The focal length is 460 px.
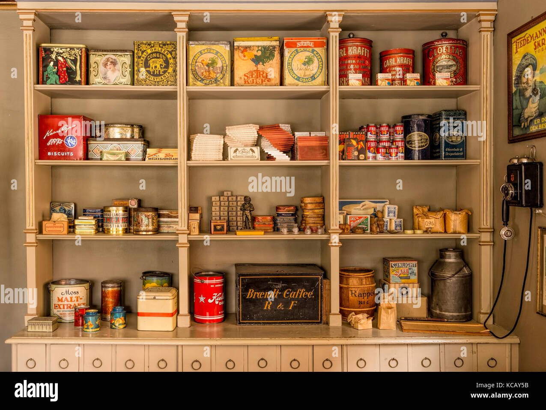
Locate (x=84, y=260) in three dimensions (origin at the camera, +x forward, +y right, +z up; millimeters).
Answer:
(3407, -1400, -408)

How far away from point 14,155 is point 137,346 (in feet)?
5.61

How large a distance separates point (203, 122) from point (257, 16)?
32.6 inches

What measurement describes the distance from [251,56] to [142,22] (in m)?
0.81

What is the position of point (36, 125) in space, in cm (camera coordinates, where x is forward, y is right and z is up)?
(307, -158, 53)

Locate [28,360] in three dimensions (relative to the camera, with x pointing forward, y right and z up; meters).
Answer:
(2.80, -1.49, -0.95)

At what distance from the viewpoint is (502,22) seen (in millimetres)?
2948

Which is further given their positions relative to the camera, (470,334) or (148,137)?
(148,137)

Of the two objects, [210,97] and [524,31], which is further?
[210,97]

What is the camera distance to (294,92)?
10.3 feet

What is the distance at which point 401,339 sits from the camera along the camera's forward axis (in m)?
2.83

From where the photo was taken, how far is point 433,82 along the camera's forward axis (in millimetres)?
3162

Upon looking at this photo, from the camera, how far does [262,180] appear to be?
343cm

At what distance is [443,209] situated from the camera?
11.0 ft

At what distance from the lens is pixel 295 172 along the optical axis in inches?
135

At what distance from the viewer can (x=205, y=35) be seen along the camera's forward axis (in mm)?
3373

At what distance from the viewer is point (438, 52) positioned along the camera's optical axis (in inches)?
124

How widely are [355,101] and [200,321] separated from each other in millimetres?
1933

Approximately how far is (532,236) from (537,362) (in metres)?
0.72

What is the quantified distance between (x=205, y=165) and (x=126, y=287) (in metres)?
1.12
